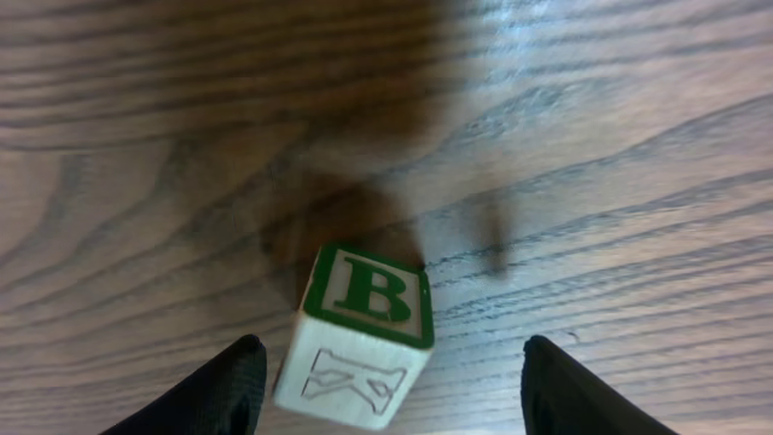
(1) how far is the pale cream wooden cube at x=364, y=338 away from the gripper tips
Solution: 18 mm
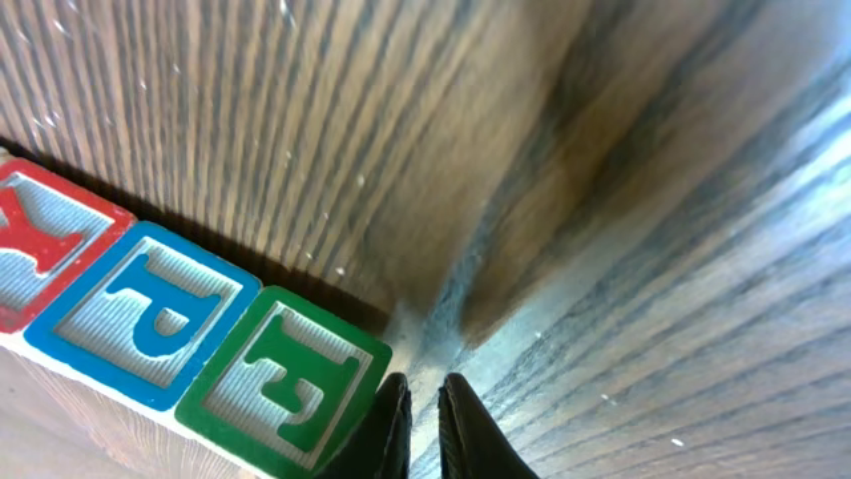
(2) how far is the wooden block at x=275, y=401 away from the gripper tips
Solution: 30 mm
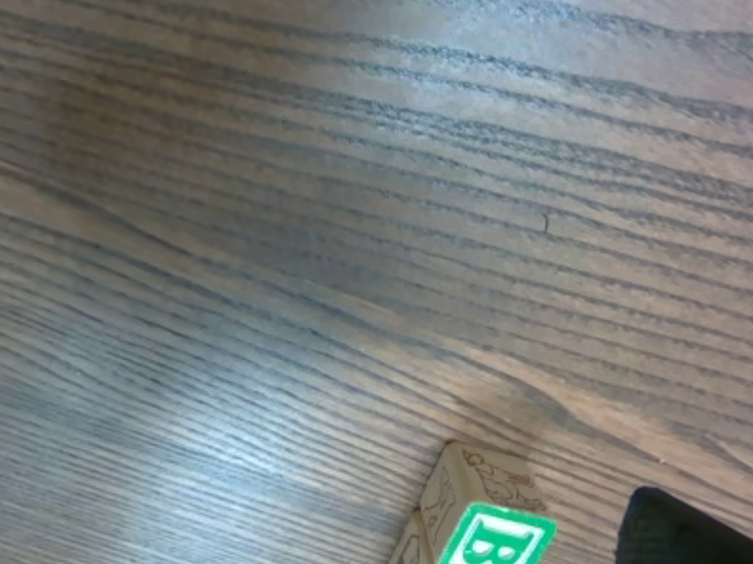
(3) how far is the wooden block at x=483, y=502 away from the gripper tips
Solution: 111 mm
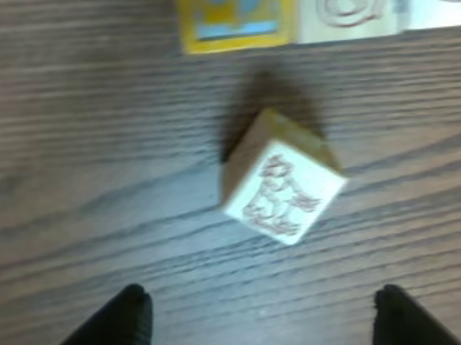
(4) how far is the pale cream wooden cube at x=283, y=184 away from the gripper tips
Solution: 51 mm
